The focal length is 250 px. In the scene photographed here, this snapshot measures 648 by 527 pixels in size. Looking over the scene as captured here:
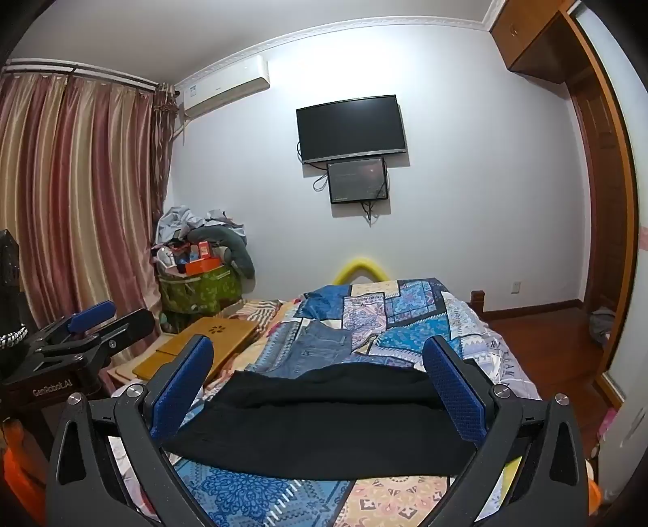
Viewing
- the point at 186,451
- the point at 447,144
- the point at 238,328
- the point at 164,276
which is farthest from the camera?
the point at 164,276

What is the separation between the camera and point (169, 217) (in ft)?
6.27

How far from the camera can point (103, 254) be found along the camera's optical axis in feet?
4.18

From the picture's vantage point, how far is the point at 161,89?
157.7cm

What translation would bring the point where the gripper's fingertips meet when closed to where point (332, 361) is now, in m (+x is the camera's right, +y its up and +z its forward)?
(0.045, -0.236, 0.574)

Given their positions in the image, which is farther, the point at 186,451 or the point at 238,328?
the point at 238,328

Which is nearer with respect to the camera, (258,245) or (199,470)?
(199,470)

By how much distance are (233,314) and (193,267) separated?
0.64m

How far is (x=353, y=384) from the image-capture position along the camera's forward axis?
18.71 inches

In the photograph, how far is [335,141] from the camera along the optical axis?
61.25 inches

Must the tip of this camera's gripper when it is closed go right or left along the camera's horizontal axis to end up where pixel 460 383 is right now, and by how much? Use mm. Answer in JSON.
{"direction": "right", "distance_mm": 54}

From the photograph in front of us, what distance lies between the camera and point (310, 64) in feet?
4.86

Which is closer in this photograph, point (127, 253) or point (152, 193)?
point (127, 253)

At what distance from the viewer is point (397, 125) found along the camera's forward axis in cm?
142.3

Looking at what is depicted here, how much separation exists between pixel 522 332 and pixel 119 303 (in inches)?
114.57

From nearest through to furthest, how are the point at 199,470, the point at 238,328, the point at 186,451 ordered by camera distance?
the point at 199,470
the point at 186,451
the point at 238,328

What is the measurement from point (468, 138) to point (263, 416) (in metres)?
1.93

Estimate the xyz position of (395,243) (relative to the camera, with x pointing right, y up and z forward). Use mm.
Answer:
(550, 176, 1695)

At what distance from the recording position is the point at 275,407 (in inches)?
16.85

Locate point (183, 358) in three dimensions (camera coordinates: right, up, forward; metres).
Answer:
(-0.054, -0.037, 0.088)

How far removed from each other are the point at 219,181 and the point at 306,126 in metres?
0.87

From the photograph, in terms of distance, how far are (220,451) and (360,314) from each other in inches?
28.69

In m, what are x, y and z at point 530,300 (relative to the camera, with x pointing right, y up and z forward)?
(1.759, -0.256, 1.485)

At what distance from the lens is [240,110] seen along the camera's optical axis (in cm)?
171.7

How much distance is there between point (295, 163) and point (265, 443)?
5.773 feet

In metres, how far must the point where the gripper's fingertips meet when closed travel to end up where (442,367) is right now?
0.07

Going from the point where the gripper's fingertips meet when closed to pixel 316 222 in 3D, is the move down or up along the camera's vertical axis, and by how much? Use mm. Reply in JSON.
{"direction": "up", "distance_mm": 375}
